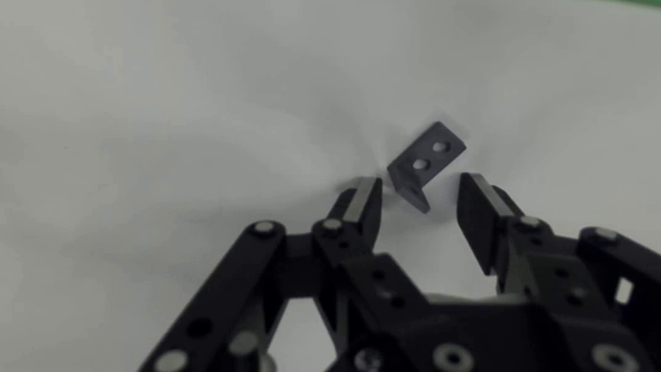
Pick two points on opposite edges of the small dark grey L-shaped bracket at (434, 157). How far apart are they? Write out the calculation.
Physical size: about 3.0 cm
Edges: (401, 196), (455, 134)
Apparent size = sqrt((455 - 401)^2 + (196 - 134)^2) = 82 px
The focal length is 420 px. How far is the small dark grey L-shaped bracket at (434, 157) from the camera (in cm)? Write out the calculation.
Depth = focal length * physical size / apparent size = 420 * 3.0 / 82 = 15.4 cm
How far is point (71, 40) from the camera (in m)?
0.128
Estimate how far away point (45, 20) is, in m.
0.125
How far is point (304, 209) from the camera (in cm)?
16.5
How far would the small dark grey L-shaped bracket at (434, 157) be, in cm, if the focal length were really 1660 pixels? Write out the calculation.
Depth = focal length * physical size / apparent size = 1660 * 3.0 / 82 = 60.7 cm
